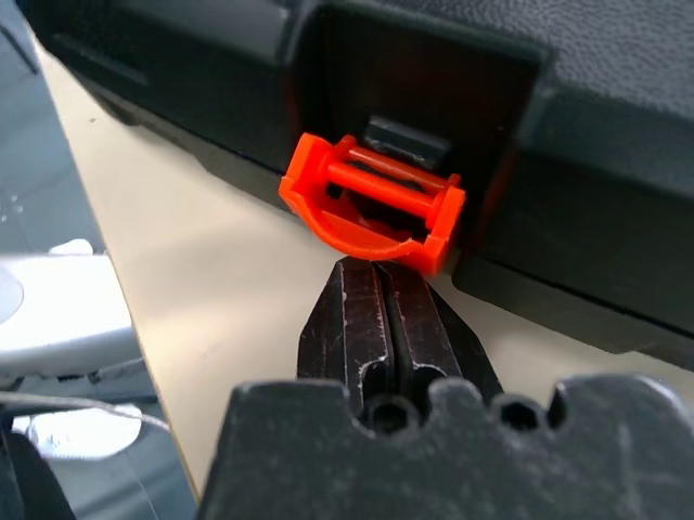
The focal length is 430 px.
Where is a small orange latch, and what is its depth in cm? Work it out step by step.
Pixel: (321, 165)
Endpoints: (288, 173), (452, 232)
Size in the image = sqrt((452 - 288)^2 + (232 - 173)^2) = 174 px
Real size ≈ 2.7 cm
Distance = focal length * real size / size in the image = 430 * 2.7 / 174 = 6.7 cm
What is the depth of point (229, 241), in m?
0.123
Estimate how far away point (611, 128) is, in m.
0.055
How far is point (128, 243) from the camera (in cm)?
12.6
